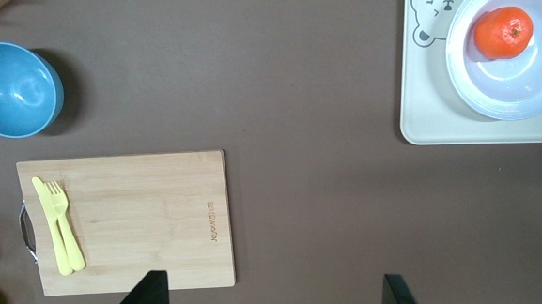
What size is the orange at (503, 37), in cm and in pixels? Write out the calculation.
Actual size ≈ 7.2 cm
Opposite edges: (502, 8), (505, 58)
Apparent size = sqrt((505 - 502)^2 + (58 - 8)^2) = 50 px
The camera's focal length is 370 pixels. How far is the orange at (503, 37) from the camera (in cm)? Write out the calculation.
Distance from the camera = focal length * actual size / apparent size = 370 * 7.2 / 50 = 53.3 cm
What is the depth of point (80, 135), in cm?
57.8
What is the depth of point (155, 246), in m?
0.607
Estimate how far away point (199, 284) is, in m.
0.623
